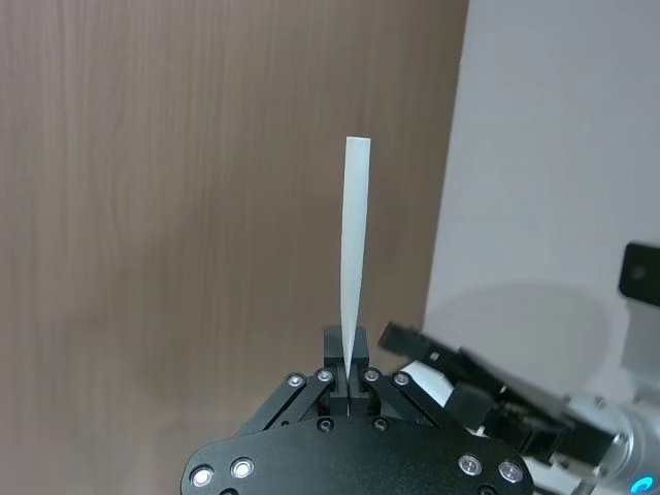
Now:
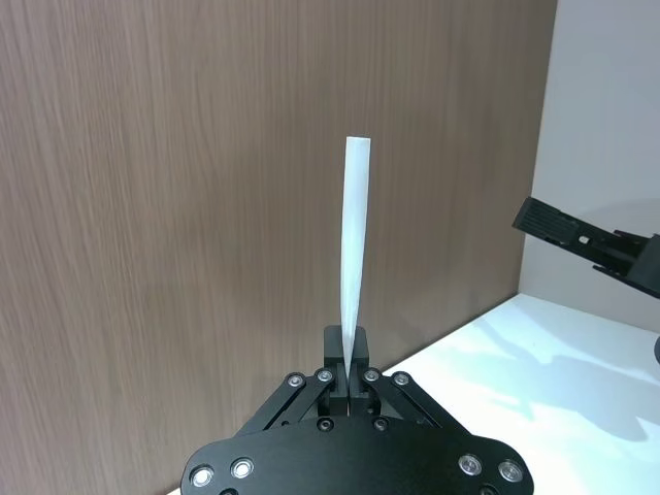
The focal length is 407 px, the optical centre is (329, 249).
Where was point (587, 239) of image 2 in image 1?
[437, 355]
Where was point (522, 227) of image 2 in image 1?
[385, 345]
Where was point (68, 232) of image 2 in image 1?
out of view
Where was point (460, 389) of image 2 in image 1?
hidden
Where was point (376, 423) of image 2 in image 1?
on the gripper
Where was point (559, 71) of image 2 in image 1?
[454, 166]
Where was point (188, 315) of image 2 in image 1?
[83, 398]
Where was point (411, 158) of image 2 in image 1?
[320, 240]
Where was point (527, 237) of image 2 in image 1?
[427, 307]
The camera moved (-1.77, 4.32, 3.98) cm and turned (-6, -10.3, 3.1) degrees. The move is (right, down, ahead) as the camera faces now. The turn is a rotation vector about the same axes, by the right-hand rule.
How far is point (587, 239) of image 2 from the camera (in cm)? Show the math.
In image 1: (437, 355)
Lens distortion: small
With the camera's turn undone = (437, 355) rotated by (6, 10.3, -3.1) degrees = (522, 308)
Disparity in y = 308 − 239 = 69 px
Pixels from centre = 308 − 249 = 59 px
Depth = (focal length × move down − pixels from centre × move ahead) / disparity = (407 × 4.32 − 59 × 3.98) / 69 = (1758.24 − 234.82) / 69 = 1523.42 / 69 = 22.1 cm
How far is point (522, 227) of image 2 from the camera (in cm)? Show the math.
In image 1: (385, 345)
Lens distortion: small
With the camera's turn undone = (385, 345) rotated by (6, 10.3, -3.1) degrees = (465, 299)
Disparity in y = 299 − 227 = 72 px
Pixels from centre = 299 − 249 = 50 px
Depth = (focal length × move down − pixels from centre × move ahead) / disparity = (407 × 4.32 − 50 × 3.98) / 72 = (1758.24 − 199) / 72 = 1559.24 / 72 = 21.7 cm
